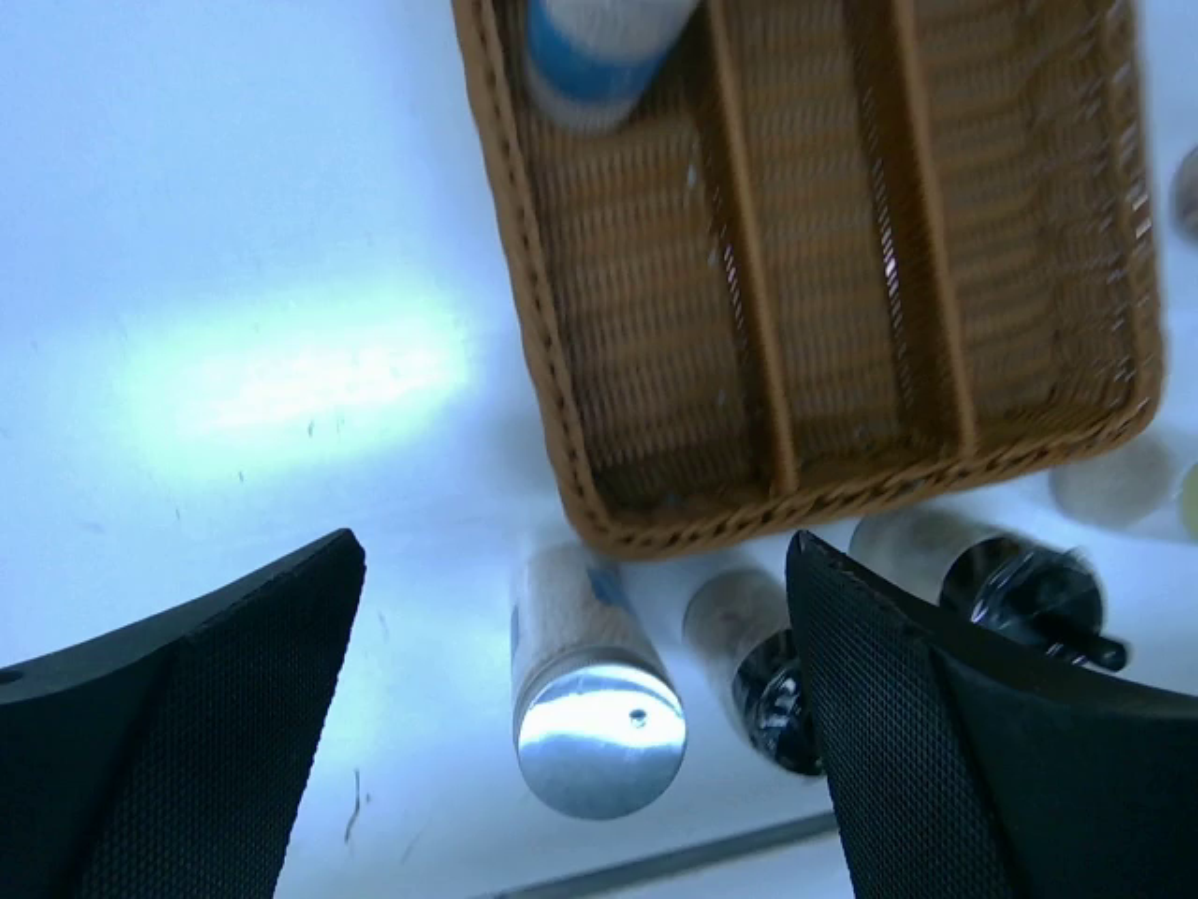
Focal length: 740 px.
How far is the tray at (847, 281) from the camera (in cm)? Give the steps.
True span ≈ 29.6 cm
Edges: (511, 282), (1149, 229)
Apparent span = √((1149 - 511)² + (282 - 229)²) = 640 px
Depth = focal length · true span / apparent span = 740 · 29.6 / 640 = 34.2 cm
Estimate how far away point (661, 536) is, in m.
0.326
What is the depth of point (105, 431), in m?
0.350
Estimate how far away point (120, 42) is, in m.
0.331
